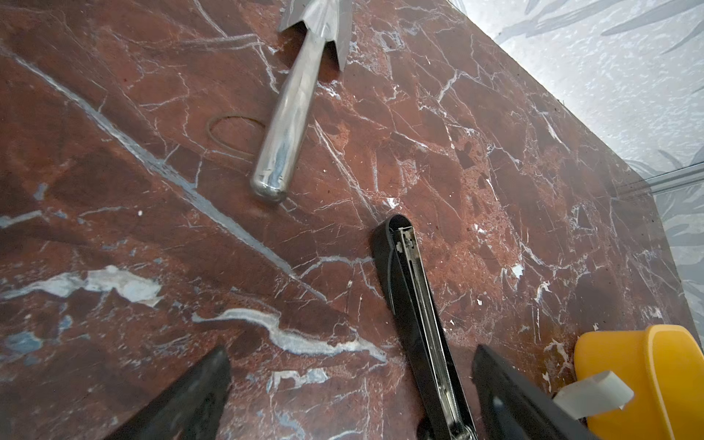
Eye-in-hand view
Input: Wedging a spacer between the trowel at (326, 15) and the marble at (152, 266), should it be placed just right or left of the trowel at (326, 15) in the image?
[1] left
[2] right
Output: [1]
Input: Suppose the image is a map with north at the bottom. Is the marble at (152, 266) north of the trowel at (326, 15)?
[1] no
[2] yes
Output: [2]
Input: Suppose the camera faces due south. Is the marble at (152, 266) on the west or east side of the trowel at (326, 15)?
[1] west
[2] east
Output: [2]
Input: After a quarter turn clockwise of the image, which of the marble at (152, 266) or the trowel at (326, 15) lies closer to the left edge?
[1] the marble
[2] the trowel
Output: [1]
